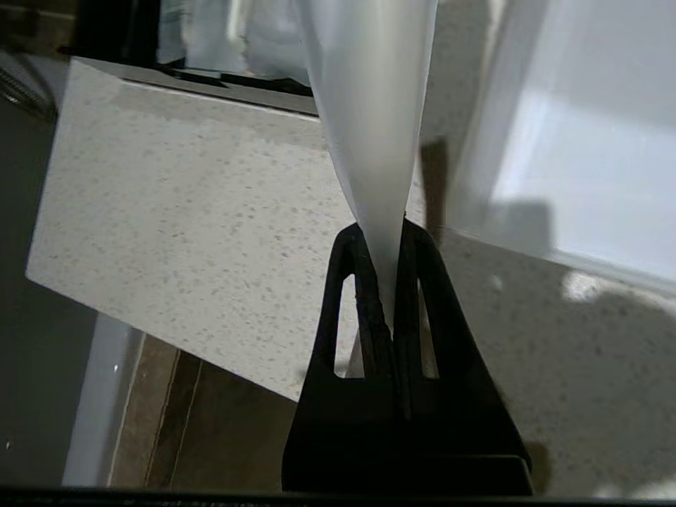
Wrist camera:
Next, the distance between pixel x=5, y=314 and the black box at x=245, y=83. (Unit: cm)
approx. 101.8 centimeters
What depth does the camera see the black box at x=245, y=83 at in cm?
approx. 24.8 centimeters
How far are pixel x=624, y=31 and pixel x=65, y=219 from each other in cm?
approx. 39.6 centimeters
need distance pixel x=597, y=172 to pixel x=621, y=368
(Unit: cm)
approx. 10.1 centimeters
Less than 50 centimeters between the lens and pixel x=597, y=172? Reply YES or NO.
YES
is pixel x=624, y=31 more distant from the lens than pixel x=5, y=314
Reply YES or NO.
NO
If I drew a straight line from pixel x=236, y=28 to pixel x=255, y=168, how long would it be in cm?
approx. 8.7 centimeters
